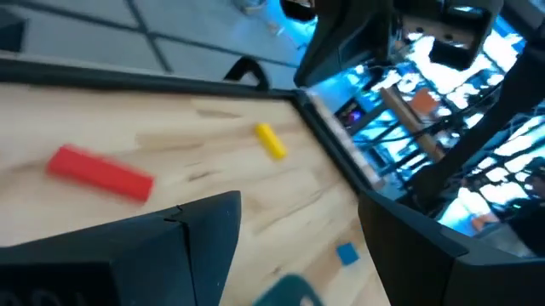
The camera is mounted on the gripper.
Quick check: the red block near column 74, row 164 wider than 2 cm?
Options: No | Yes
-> Yes
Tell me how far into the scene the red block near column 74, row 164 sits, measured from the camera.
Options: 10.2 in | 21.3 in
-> 10.2 in
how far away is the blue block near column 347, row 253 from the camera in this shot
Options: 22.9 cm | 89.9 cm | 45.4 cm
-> 45.4 cm
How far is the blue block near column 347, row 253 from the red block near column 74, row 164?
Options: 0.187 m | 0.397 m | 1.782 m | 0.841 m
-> 0.397 m
